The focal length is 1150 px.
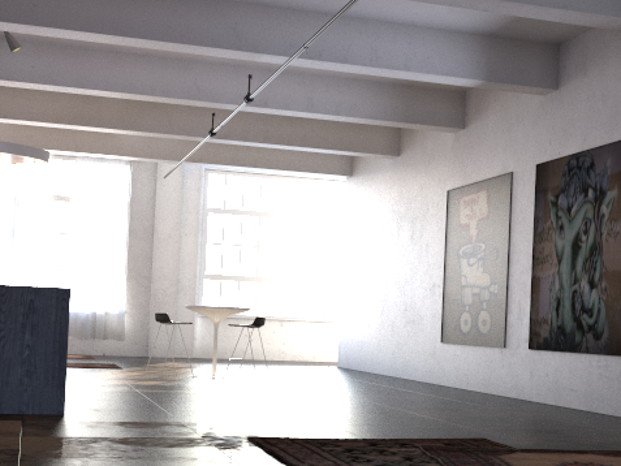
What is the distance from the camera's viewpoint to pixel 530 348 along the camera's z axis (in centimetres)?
1284

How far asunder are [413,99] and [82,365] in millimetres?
6535

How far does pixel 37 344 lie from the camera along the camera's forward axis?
897 cm

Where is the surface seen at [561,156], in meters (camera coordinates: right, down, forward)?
(2.73, -0.84, 12.42)

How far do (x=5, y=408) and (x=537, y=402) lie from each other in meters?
5.95

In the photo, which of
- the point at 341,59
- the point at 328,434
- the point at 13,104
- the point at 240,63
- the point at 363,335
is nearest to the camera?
the point at 328,434

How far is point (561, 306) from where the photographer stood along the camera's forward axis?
1213cm

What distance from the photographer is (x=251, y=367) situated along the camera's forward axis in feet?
63.4

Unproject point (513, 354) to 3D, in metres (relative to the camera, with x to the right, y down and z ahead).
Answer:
(2.37, 1.42, 13.31)

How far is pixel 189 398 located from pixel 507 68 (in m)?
4.90

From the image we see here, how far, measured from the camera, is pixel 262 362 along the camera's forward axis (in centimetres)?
2199

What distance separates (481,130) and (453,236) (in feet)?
5.13

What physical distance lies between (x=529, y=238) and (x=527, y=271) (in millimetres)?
377

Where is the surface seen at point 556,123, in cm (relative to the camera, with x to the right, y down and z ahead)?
(271, -122, 1261)

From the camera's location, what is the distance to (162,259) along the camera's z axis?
22.8 m

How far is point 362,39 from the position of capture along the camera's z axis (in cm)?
1216

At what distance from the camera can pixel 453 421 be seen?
9.55 metres

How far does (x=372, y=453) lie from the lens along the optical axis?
6715 mm

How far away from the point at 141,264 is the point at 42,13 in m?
11.7

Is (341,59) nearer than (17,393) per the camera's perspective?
No

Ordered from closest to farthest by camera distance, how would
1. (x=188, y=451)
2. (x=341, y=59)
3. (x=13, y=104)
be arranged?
1. (x=188, y=451)
2. (x=341, y=59)
3. (x=13, y=104)

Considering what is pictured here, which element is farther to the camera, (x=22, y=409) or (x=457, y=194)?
(x=457, y=194)

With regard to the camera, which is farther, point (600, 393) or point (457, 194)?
point (457, 194)
